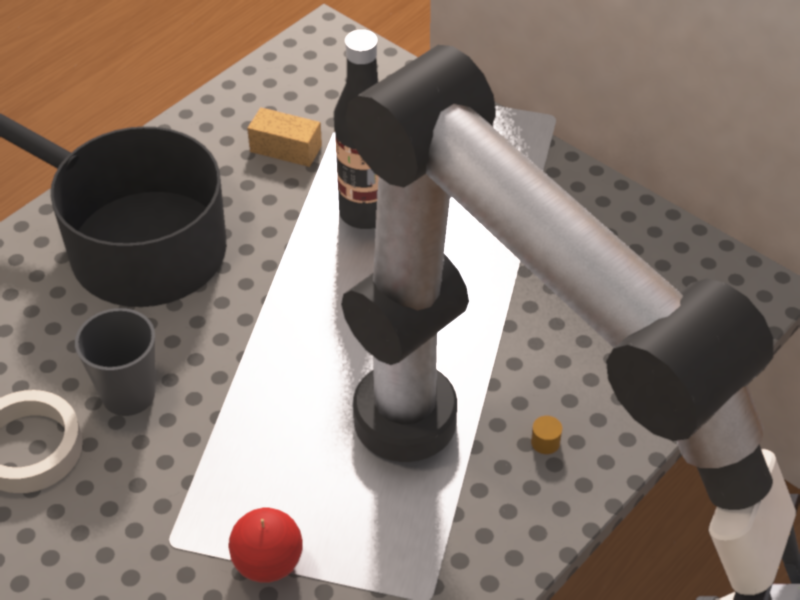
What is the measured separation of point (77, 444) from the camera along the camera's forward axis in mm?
1324

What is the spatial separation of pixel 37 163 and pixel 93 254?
45.80 inches

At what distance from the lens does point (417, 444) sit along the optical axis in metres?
1.304

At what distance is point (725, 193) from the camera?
5.925 feet

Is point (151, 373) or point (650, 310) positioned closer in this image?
point (650, 310)

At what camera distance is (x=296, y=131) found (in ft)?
5.149

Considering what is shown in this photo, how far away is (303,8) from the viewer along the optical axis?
9.121 feet

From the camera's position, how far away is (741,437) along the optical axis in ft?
3.090

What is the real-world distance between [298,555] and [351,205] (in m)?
0.423

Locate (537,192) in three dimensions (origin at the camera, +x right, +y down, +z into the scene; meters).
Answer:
(0.094, -0.074, 0.978)

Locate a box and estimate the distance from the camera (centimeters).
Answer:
(284, 137), 156.4 centimeters

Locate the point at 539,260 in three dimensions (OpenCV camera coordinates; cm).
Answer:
(9.5, -2.7, 97.1)

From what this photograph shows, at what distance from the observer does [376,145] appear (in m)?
1.037

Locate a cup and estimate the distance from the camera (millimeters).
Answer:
(117, 348), 1368 millimeters

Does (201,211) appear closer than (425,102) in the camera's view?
No

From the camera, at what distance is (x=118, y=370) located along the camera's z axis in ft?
4.246

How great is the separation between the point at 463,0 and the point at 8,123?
0.710m

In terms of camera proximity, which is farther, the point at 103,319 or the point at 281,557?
the point at 103,319

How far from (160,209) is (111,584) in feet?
1.484
